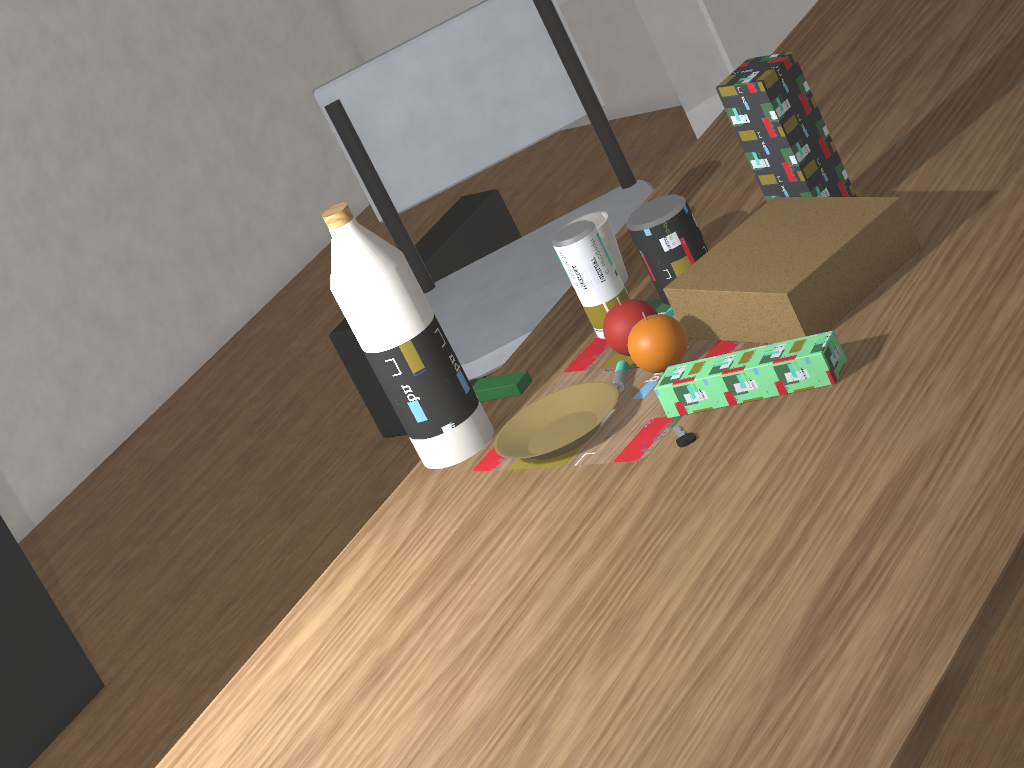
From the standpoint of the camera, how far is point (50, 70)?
5780mm

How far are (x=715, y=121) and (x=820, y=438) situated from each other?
3.308ft

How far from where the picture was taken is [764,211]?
2986mm

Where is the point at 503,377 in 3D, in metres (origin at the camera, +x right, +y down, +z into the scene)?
(-0.010, -0.007, 3.040)

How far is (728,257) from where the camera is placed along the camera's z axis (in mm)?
2916

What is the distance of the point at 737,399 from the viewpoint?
273.9cm

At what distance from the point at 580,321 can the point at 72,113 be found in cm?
293.3

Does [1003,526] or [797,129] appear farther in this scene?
[797,129]

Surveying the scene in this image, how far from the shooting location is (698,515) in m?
2.57

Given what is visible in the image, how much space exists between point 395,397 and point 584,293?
0.26 m

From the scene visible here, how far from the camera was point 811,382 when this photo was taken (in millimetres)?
2692

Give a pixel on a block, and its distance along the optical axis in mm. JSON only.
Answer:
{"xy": [502, 386], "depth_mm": 3019}

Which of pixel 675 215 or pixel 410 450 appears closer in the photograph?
pixel 675 215

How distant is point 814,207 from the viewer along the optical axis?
293.1cm

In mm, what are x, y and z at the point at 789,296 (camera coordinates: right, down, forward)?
(289, -91, 2764)

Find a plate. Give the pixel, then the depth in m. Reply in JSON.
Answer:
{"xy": [557, 422], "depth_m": 2.893}

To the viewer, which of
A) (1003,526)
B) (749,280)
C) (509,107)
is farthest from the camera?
(509,107)

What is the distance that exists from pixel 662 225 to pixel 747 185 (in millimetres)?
317

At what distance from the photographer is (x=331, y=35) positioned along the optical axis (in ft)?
21.26
